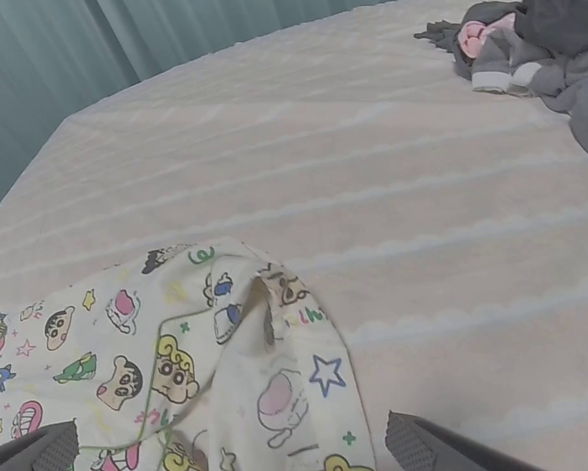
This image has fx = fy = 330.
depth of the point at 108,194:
0.492 m
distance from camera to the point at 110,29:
1.103 m
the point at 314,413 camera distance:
0.196 m
